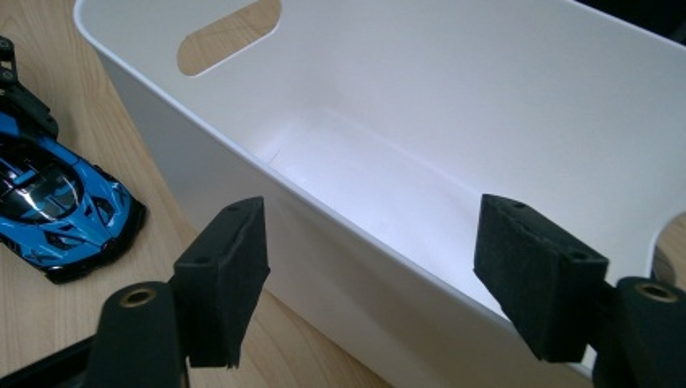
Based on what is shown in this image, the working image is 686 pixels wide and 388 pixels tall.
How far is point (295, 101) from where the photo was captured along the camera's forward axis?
28.5 cm

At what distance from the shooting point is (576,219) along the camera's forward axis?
9.08 inches

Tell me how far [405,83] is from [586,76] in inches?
4.47

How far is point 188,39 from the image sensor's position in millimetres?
364

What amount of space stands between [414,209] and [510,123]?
3.39 inches

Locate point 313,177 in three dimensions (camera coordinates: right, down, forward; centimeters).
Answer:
(-2.2, -1.3, 26.7)

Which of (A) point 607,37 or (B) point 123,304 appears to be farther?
(A) point 607,37

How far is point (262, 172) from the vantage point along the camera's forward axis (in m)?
0.10

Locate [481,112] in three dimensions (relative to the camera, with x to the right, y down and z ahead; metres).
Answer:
(0.095, -0.056, 0.240)

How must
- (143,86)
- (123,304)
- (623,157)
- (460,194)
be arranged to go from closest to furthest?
1. (123,304)
2. (143,86)
3. (623,157)
4. (460,194)

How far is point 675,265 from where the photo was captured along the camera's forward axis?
28.2 centimetres

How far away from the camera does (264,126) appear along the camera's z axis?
0.27m

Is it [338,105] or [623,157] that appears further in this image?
[338,105]

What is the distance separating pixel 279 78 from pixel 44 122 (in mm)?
168

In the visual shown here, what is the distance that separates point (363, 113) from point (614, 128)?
16.8cm

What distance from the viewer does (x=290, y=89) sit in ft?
0.91

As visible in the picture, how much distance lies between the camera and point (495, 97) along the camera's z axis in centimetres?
23.0
